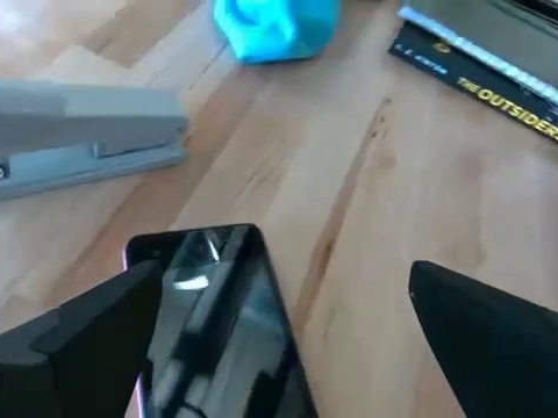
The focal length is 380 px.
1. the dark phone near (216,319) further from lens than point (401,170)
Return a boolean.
False
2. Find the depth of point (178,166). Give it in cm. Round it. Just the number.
22
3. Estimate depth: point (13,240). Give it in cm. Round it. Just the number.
17
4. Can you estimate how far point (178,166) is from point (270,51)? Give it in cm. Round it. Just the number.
13
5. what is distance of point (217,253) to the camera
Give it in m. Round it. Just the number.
0.19
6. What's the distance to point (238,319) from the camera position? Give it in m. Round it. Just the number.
0.18
